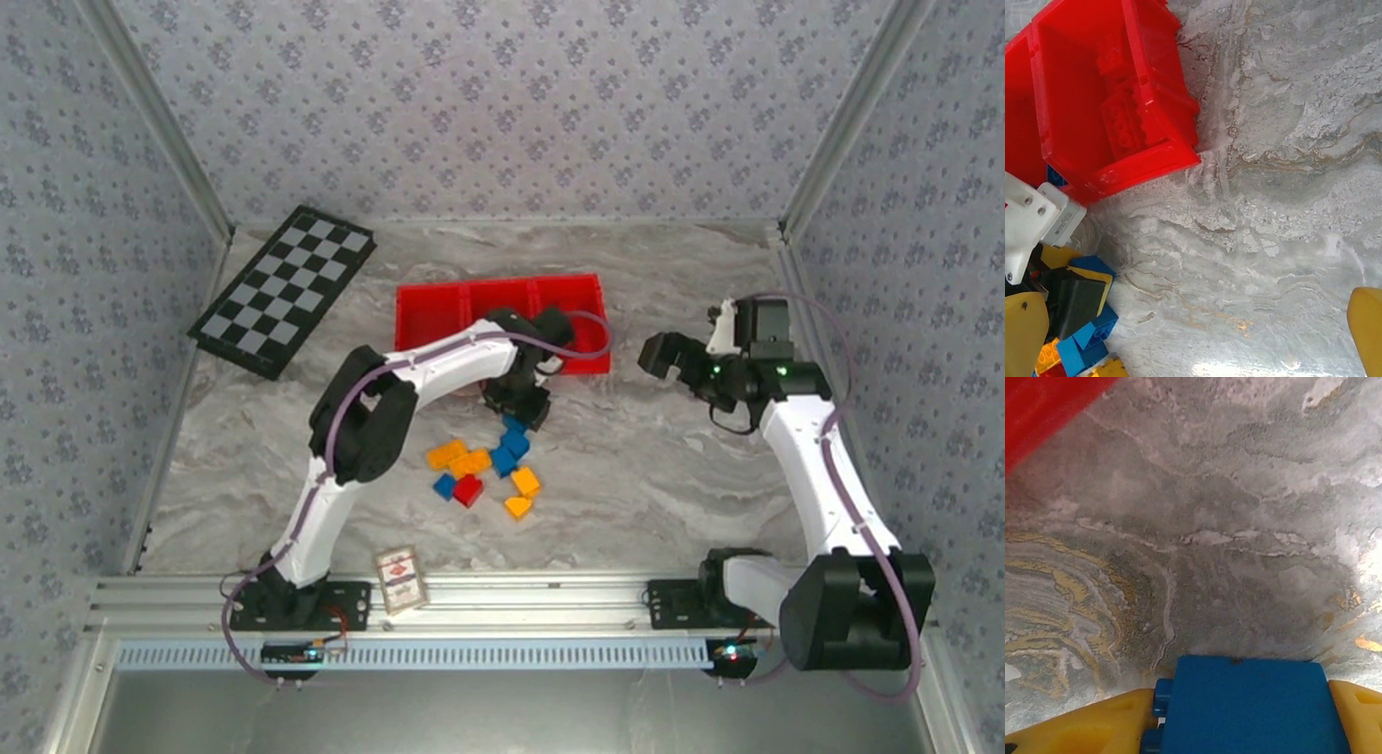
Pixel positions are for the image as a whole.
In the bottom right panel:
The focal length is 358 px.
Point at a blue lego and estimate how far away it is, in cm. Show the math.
Pixel: (1248, 723)
Edges: (1162, 722), (1340, 722)
Apparent size = 1340 - 1162 = 178 px
Physical size ≈ 3.8 cm
Distance from the camera = focal length × physical size / apparent size = 358 × 3.8 / 178 = 7.6 cm
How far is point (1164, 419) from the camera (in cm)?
7.2
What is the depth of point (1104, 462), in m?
0.075
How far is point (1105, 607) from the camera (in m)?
0.090
